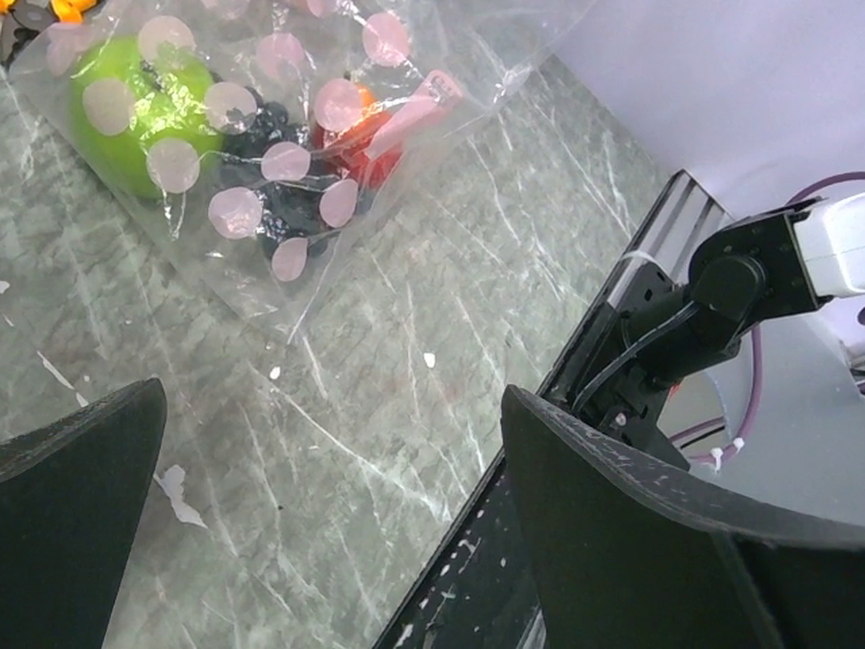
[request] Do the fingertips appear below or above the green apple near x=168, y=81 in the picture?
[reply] below
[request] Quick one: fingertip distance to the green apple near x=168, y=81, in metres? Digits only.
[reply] 0.208
